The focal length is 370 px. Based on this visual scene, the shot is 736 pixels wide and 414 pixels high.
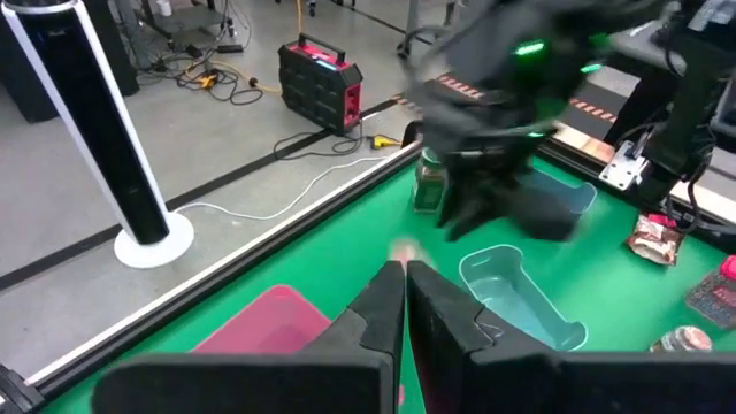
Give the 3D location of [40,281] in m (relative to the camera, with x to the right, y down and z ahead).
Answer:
(-1.261, 0.269, 1.406)

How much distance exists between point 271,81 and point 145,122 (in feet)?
2.869

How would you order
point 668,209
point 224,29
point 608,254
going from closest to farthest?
point 608,254 → point 668,209 → point 224,29

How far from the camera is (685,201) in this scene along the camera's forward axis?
2.243ft

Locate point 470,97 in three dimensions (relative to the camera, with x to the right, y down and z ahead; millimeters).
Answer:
(73, -84, 274)

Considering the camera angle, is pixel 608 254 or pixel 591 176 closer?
pixel 608 254

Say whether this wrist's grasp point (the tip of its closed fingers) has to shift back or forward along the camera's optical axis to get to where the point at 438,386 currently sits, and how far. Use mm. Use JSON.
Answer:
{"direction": "back", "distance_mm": 37}

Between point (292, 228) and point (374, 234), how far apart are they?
0.125 metres

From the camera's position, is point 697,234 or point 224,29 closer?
point 697,234

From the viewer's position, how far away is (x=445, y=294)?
8.1 cm

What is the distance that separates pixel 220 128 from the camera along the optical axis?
2185 mm

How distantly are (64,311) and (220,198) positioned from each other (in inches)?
28.79

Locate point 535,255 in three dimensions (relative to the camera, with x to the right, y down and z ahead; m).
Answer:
(0.258, 0.071, 0.584)

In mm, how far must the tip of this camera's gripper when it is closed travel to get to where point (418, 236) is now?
483

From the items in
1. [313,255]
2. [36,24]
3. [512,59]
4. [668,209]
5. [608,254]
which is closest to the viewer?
[512,59]

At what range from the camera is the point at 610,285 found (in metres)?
0.556

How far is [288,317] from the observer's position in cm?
42.9

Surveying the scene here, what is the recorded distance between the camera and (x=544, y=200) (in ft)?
0.914

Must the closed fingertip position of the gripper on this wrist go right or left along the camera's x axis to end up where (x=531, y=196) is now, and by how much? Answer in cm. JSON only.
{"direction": "right", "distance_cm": 11.3}

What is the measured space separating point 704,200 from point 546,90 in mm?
659

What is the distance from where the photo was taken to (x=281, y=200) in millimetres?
1818

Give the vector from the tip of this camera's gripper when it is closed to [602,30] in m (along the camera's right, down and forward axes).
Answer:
(0.149, -0.144, 0.145)

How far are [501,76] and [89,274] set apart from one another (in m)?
1.718

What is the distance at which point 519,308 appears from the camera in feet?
1.667

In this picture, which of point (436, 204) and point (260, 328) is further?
point (436, 204)

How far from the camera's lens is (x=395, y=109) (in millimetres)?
2516

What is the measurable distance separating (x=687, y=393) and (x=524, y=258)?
1.916 ft
